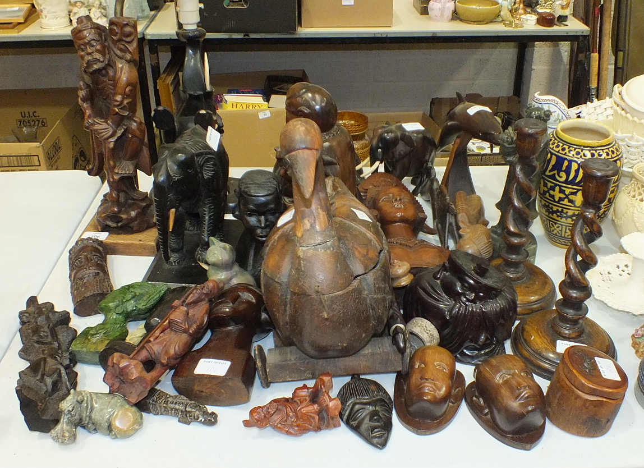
- distance the carved wooden duck figure @ (323, 258) to the barley twist wooden candlestick @ (573, 287): 0.4 m
- far object point (106, 60) vs the carved wooden duck figure @ (323, 258): Point (106, 60)
- deeper object, the barley twist wooden candlestick @ (573, 287) vs point (393, 169): Point (393, 169)
- the carved wooden figure of man @ (114, 120) distance to camera: 1.5 m
- depth reading for point (432, 310): 1.4 m
- estimated depth of point (574, 325): 1.4 m
- distance from the carved wooden figure of man @ (114, 120) to point (432, 310): 0.6 m
